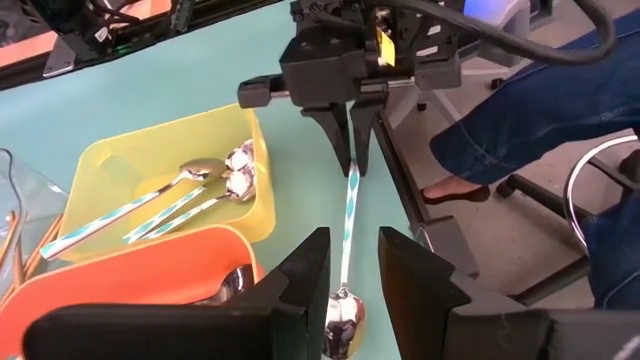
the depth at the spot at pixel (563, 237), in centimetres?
Looks like 99.9 cm.
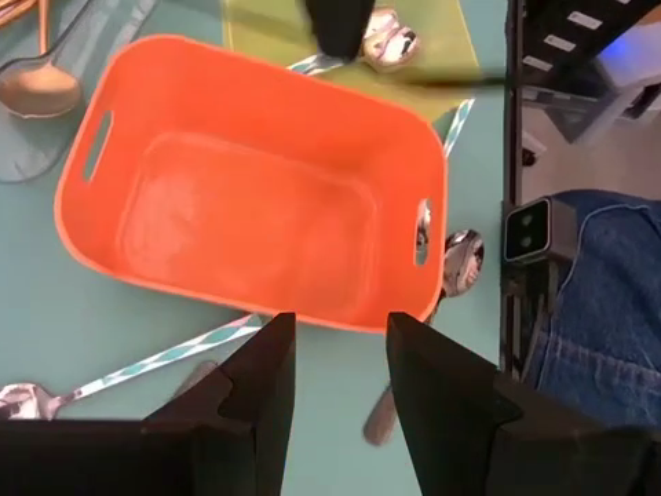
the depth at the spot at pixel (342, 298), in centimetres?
Looks like 32.2 cm.
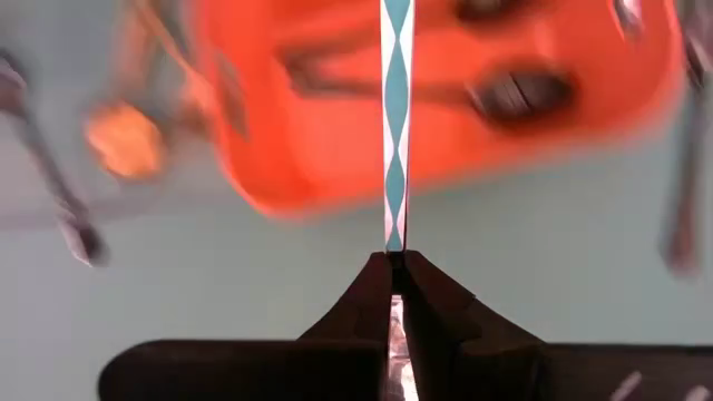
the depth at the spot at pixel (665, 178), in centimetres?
Looks like 22.2 cm.
